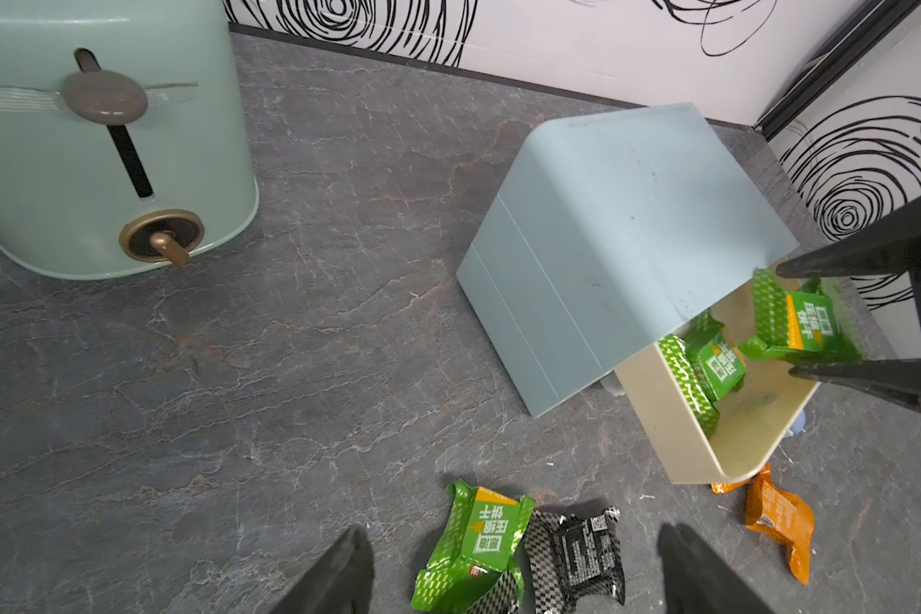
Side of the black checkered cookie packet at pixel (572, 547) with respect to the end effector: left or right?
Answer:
Right.
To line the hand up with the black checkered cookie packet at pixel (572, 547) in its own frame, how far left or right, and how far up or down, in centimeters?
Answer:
Right 3.9 cm, then down 18.4 cm.
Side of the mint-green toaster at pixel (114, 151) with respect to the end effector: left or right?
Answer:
Left.
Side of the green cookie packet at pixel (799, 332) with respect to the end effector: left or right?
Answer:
Right.
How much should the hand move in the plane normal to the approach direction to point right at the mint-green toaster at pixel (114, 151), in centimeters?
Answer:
Left 18.3 cm, then up 5.9 cm.
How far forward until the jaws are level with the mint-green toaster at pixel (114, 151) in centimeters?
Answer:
Approximately 13.9 cm.
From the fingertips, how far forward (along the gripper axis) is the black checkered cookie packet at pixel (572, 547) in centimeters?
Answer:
Approximately 12.6 cm.
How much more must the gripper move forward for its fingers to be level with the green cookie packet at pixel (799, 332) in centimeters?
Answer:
Approximately 14.4 cm.
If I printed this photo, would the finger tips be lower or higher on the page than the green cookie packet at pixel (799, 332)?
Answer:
Lower.
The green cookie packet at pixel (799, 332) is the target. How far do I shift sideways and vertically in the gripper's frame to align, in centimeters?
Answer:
Right 16.0 cm, then down 3.4 cm.
